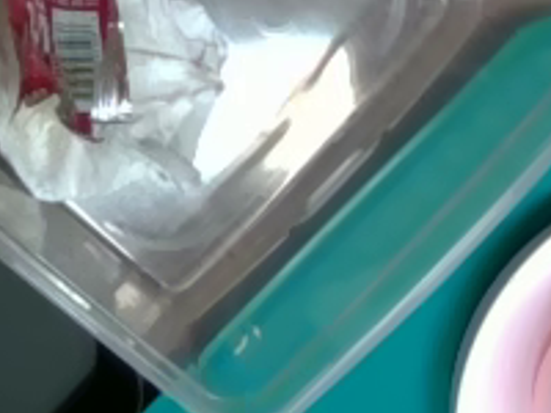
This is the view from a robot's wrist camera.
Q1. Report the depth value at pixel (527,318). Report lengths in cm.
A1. Approximately 40.2 centimetres.

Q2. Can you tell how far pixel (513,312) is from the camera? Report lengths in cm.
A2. I'd say 39.8 centimetres.

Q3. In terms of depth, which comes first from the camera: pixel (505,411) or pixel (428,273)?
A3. Pixel (428,273).

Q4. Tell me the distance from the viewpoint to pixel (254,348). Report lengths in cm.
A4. That's 36.3 centimetres.

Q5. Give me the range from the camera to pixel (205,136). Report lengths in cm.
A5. Pixel (205,136) sits about 33.9 centimetres away.

